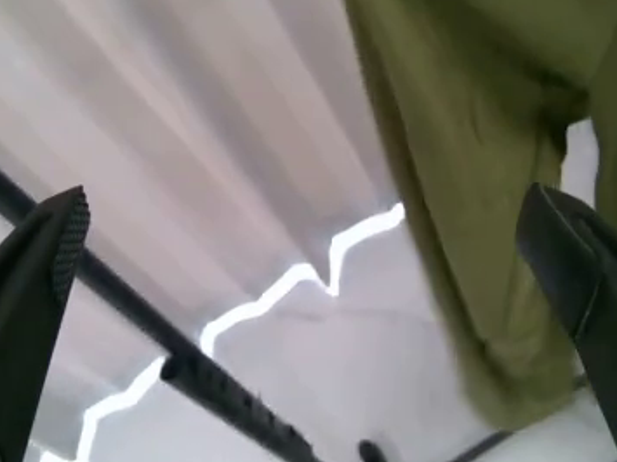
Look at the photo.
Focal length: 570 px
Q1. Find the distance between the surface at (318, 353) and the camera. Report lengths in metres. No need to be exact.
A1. 1.26 metres

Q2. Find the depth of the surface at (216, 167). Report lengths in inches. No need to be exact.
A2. 45 inches

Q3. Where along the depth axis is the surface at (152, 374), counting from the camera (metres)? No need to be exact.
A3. 1.40 metres

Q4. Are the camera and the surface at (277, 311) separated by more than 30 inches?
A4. Yes

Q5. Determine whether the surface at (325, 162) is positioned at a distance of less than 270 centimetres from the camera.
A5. Yes

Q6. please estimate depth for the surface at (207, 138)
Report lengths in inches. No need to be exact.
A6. 43 inches

